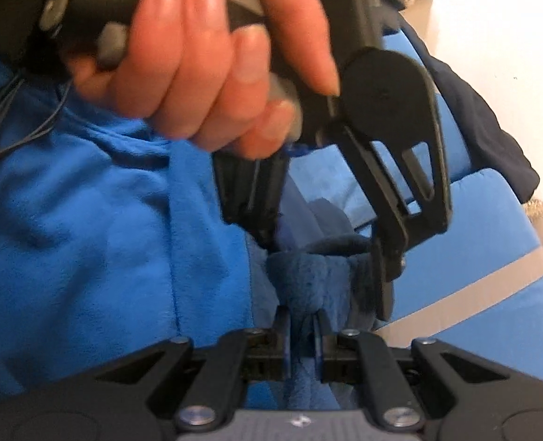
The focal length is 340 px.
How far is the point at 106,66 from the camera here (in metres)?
0.086

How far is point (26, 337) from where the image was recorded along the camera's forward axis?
166 mm

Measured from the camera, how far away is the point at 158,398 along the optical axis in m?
0.063

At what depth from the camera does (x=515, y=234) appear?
444mm

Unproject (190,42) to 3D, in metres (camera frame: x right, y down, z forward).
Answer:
(-0.022, -0.047, 0.082)

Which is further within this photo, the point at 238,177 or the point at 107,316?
the point at 107,316

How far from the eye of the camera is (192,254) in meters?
0.280

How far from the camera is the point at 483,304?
16.90 inches

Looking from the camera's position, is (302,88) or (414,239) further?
(414,239)

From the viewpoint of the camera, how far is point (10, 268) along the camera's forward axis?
0.178 m

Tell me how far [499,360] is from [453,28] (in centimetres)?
83.5

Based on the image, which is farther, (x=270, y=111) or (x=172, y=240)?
(x=172, y=240)

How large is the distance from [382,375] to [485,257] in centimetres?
48.1

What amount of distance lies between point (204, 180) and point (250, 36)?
0.868 ft

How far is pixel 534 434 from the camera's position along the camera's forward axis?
39 mm

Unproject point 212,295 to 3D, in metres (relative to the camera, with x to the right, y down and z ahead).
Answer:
(-0.048, 0.060, 0.272)

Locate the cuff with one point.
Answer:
(313,276)

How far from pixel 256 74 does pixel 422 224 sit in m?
0.112
